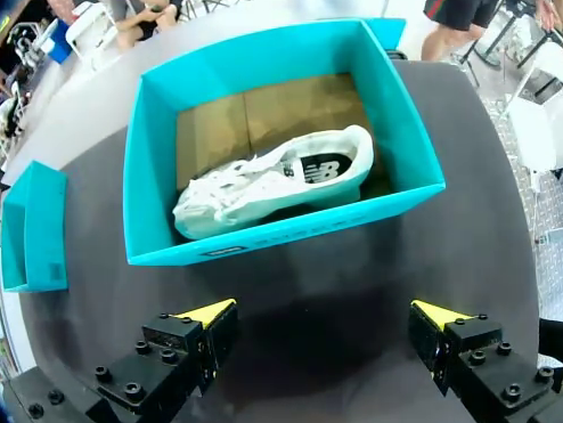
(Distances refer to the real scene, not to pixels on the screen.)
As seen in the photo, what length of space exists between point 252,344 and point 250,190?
0.790 feet

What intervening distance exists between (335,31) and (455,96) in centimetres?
30.7

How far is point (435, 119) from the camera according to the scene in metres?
0.373

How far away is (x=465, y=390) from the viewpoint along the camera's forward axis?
4.0cm

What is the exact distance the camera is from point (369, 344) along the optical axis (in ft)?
1.027

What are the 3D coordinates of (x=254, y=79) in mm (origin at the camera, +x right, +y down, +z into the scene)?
(-58, -241, 393)

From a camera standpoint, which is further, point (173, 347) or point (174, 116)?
point (174, 116)

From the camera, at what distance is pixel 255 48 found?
0.323 meters

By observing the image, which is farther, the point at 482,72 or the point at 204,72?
the point at 482,72

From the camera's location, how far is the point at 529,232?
0.981ft

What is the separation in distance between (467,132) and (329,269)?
392 mm

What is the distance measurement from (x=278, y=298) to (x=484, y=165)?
1.513ft

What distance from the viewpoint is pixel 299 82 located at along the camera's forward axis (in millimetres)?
410

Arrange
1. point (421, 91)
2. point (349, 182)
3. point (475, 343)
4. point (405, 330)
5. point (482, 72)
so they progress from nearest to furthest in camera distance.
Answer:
point (475, 343) < point (349, 182) < point (405, 330) < point (421, 91) < point (482, 72)

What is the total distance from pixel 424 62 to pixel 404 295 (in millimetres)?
514

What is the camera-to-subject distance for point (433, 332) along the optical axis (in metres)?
0.069

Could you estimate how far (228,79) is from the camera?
379mm

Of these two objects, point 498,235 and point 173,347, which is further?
point 498,235

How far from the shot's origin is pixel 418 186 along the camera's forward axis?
0.862ft

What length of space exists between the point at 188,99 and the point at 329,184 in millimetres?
328

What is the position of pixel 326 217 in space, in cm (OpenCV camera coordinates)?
(4.3, 0.5, 22.7)

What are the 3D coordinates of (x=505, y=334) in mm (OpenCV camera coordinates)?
(428, 249, 267)

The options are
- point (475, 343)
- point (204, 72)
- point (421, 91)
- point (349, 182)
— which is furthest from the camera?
point (421, 91)
